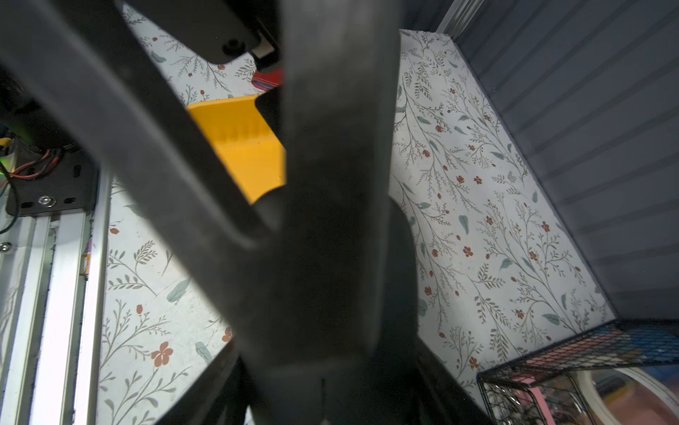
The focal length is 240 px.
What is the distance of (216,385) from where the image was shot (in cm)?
7.0

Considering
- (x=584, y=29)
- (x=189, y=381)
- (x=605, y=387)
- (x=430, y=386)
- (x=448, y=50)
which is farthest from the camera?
(x=448, y=50)

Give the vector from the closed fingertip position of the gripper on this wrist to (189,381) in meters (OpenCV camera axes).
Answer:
(-0.137, 0.107, 0.136)

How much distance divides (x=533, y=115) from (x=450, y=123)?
194 mm

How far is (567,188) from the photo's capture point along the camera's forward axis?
467 mm

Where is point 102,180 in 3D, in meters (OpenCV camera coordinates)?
(-0.270, -0.032, 0.283)

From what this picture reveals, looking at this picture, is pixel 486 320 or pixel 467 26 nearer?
pixel 486 320

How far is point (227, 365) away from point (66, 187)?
12.91 inches

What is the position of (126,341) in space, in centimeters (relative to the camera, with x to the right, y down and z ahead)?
(-19.8, 12.1, 23.2)

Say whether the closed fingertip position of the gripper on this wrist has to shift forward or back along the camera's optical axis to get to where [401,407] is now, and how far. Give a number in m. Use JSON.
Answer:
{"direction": "back", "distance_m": 0.022}

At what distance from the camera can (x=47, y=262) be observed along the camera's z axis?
243 millimetres

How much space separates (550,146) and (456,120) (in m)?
0.197

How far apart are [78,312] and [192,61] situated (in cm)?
35.3

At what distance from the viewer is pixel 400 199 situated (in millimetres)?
377

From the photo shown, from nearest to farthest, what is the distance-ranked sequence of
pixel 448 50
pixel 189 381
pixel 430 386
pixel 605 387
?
1. pixel 430 386
2. pixel 189 381
3. pixel 605 387
4. pixel 448 50

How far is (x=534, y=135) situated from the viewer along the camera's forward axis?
507 mm

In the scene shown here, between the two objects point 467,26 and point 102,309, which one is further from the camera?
point 467,26

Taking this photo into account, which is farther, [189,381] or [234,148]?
[234,148]

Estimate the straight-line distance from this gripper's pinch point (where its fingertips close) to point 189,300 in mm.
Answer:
226

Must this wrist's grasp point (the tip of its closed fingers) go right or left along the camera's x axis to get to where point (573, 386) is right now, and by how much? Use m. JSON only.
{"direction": "right", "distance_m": 0.258}

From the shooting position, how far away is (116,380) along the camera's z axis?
21.9 cm

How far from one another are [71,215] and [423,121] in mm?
536

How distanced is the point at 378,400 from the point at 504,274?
399 mm

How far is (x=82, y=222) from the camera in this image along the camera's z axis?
0.859 ft

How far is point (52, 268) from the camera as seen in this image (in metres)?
0.241

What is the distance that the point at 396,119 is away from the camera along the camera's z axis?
44.5 centimetres

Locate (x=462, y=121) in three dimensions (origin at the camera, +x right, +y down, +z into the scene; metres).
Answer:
(0.277, -0.168, 0.493)
